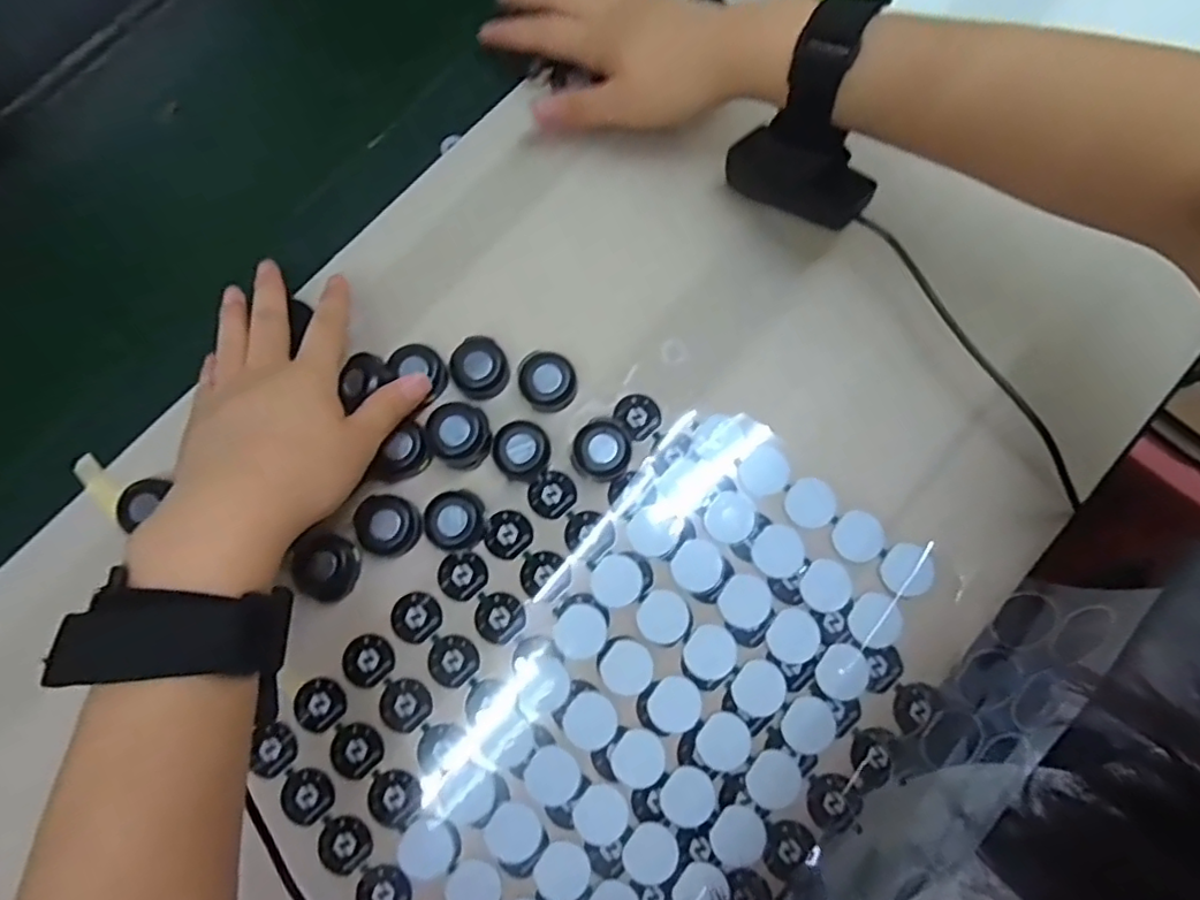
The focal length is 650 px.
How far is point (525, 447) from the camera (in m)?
0.316
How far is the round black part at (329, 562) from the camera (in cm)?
31.0
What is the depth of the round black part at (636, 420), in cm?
33.0
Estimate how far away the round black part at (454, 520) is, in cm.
31.4
